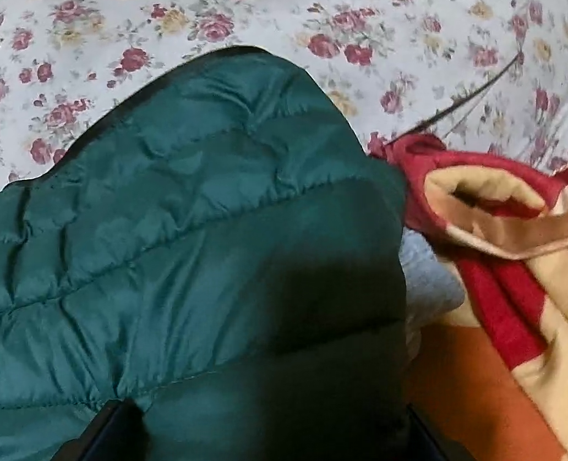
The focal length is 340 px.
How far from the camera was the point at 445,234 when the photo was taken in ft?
0.537

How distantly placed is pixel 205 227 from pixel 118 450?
78 millimetres

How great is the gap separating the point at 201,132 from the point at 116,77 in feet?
0.609

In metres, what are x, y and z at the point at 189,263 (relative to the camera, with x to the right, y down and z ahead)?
(-0.030, 0.010, 0.105)

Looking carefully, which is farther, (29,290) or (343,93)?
(343,93)

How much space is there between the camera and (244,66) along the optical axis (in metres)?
0.141

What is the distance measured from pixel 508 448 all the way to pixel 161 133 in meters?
0.223

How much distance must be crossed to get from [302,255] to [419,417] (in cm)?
6.2

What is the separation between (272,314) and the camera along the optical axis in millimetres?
94

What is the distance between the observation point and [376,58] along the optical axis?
23.7cm

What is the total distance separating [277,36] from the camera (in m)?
0.248

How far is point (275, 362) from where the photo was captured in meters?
0.088

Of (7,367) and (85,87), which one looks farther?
(85,87)

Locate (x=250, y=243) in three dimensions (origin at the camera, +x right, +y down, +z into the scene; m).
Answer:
(-0.010, 0.004, 0.105)

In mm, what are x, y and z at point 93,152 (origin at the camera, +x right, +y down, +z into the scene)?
(-94, -45, 151)

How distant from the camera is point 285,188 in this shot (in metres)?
0.116

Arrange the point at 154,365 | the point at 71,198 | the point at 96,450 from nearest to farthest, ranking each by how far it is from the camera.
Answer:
the point at 96,450 → the point at 154,365 → the point at 71,198

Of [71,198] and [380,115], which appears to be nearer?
[71,198]

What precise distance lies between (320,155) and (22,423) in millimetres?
153

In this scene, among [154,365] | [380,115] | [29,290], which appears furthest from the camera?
[380,115]

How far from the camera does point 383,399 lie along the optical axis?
0.085 meters

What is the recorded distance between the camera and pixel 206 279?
0.332ft

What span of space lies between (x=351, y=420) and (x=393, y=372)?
19 millimetres
